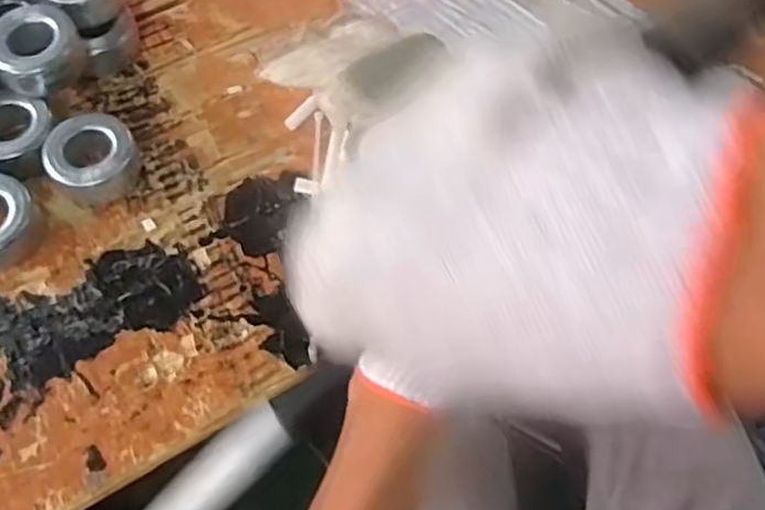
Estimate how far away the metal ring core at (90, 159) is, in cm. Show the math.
Edges: (40, 158), (139, 158)
Real span ≈ 7.1 cm
Span in pixels = 139 − 40 = 99 px
Focal length ≈ 700 px
Distance = focal length × real span ÷ span in pixels = 700 × 7.1 ÷ 99 = 50.2 cm
